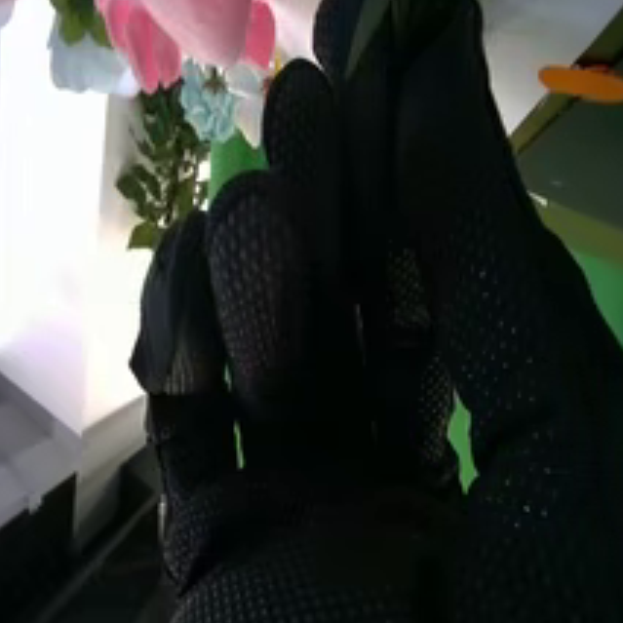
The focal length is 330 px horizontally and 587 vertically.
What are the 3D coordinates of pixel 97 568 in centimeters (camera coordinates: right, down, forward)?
(-160.6, 109.1, 252.2)

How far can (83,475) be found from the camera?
266.2 cm

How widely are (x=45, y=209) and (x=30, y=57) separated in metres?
0.606

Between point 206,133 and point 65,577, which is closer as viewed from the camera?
point 206,133

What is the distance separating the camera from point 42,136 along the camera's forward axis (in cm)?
243.1

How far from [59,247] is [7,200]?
1.613 feet

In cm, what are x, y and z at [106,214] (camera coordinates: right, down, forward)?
(-150.9, -40.2, 244.9)

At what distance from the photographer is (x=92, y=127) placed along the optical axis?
234.6 centimetres

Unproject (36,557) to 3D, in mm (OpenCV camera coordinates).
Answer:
(-2008, 1010, 2462)

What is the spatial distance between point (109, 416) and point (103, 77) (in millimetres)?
3027

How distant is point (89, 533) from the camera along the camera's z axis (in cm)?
277.5

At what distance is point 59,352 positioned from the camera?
258.2 centimetres

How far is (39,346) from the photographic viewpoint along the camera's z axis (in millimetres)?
2617

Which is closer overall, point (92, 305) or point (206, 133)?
point (206, 133)

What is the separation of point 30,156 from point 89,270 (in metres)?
0.653

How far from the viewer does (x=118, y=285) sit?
261.6 cm

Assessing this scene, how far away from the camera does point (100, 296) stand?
2522 millimetres

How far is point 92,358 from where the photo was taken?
2.552 metres

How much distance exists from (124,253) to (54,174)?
1.810 feet

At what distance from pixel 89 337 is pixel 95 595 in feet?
3.447
